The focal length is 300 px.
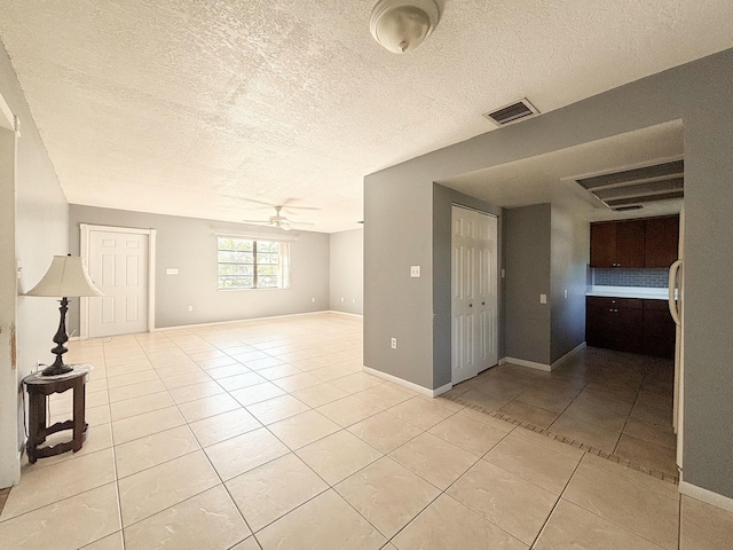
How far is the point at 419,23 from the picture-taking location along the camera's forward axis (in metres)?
1.34

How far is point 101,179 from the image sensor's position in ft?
13.0

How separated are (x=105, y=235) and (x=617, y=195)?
8.16 meters

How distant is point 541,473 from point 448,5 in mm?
2623

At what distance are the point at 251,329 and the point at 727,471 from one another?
21.8 ft

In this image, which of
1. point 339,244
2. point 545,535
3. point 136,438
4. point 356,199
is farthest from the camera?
point 339,244

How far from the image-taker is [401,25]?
52.8 inches

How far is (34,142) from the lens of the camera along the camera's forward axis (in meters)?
2.48

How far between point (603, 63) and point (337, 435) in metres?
2.97

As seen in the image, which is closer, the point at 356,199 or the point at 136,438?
the point at 136,438

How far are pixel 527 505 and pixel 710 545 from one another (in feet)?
2.50

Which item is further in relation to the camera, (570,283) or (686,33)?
(570,283)

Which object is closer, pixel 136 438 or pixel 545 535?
pixel 545 535

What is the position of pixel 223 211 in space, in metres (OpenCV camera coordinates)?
(-2.86, -1.27, 5.99)

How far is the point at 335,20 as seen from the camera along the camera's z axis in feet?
4.65

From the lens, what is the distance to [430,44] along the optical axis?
1559mm

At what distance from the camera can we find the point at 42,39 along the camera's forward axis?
1.56 meters

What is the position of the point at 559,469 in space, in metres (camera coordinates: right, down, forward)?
(1.25, 1.26, 1.94)

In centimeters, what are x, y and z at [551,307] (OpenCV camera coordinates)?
(240, 42, 387)

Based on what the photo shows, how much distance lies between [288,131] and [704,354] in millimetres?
3189

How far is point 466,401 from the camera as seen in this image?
296cm

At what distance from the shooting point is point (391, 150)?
2.94 metres

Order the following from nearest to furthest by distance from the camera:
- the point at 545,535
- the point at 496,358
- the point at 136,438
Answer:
the point at 545,535
the point at 136,438
the point at 496,358
